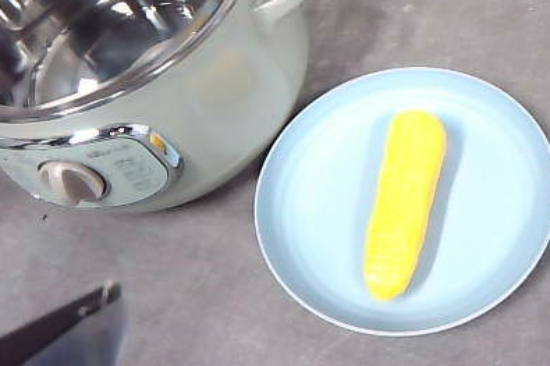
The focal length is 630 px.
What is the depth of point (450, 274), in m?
0.395
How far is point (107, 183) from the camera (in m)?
0.401
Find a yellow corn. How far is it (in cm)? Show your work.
Position in the image: (415, 138)
Endpoints: (379, 298), (424, 111)
Span in pixels = √((424 − 379)² + (298 − 111)²) = 192 px
Real span ≈ 12.8 cm
Distance from the camera = focal length × real span / span in pixels = 630 × 12.8 / 192 = 42.0 cm
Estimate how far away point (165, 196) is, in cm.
43.0
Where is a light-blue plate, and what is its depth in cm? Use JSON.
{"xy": [496, 205], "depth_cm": 41.2}
